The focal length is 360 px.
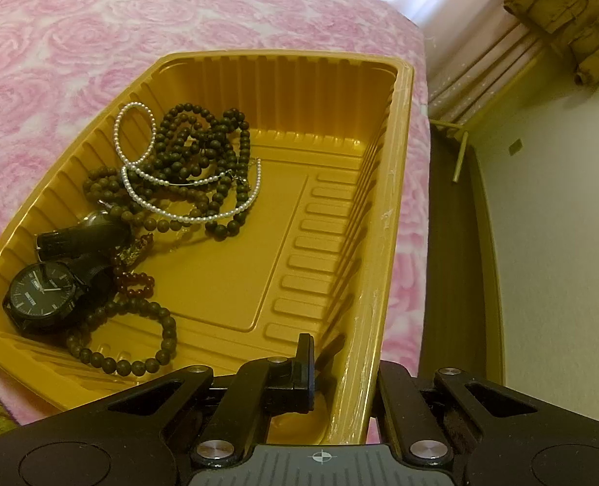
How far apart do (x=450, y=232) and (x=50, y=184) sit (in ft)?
5.105

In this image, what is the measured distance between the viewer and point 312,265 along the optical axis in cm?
20.1

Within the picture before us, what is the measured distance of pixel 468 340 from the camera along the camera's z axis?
1.207 metres

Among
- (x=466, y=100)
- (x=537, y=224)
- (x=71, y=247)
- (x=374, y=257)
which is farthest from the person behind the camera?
(x=466, y=100)

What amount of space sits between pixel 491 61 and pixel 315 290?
1.858 m

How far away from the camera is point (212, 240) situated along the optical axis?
22.2cm

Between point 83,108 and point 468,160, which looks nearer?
point 83,108

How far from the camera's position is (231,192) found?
0.806 feet

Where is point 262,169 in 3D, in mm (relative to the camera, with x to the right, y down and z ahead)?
(-26, -51, 247)

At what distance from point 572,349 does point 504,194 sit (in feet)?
2.970

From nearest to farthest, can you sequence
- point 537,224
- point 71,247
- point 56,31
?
point 71,247 → point 56,31 → point 537,224

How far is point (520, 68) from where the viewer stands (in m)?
1.415

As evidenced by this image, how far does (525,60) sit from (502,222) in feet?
2.783

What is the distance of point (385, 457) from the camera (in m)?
0.050

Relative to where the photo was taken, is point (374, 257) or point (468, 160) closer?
point (374, 257)

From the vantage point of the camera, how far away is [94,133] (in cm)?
21.3

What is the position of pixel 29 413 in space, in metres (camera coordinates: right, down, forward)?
(-0.154, 0.093, 0.144)

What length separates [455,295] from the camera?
130.6 centimetres

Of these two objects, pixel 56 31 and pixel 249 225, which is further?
pixel 56 31

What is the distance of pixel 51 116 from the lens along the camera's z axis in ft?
0.840

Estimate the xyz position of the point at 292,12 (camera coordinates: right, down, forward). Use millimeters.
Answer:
(-21, -475, 639)

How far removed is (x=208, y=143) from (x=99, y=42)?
0.251 metres

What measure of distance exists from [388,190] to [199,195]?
143mm
